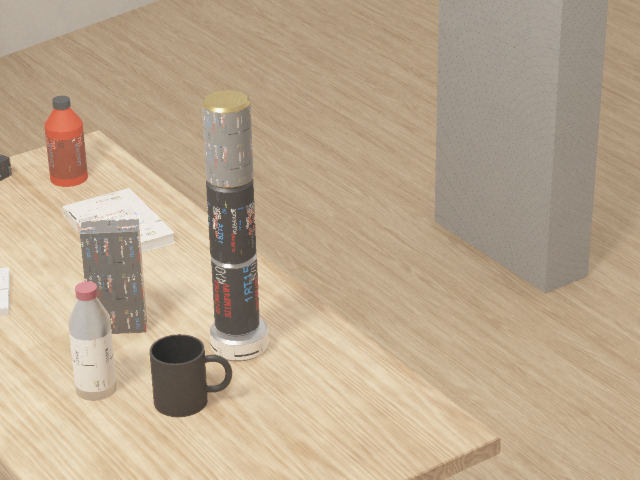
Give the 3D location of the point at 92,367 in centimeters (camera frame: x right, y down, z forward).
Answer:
(-31.6, 17.7, 234.5)

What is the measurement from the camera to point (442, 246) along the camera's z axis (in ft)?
14.166

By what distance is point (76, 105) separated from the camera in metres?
5.075

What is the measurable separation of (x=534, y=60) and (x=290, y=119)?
1242 mm

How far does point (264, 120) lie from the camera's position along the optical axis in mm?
4966

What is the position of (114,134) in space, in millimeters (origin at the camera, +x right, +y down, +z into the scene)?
(-597, -306, 4902)

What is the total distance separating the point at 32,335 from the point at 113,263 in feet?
0.588

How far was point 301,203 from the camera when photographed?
4526mm

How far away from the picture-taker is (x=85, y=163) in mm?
2930

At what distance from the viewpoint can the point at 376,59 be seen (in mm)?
5330

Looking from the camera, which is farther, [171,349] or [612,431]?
[612,431]

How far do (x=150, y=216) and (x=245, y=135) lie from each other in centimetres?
54.0

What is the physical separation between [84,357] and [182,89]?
2.893m

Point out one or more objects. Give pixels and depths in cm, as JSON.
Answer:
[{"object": "can", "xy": [235, 297], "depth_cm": 240.8}]

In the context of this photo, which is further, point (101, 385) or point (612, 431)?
point (612, 431)

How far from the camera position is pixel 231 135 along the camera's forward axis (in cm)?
227.7

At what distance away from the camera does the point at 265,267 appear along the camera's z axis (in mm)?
2679

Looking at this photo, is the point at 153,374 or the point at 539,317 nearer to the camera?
the point at 153,374
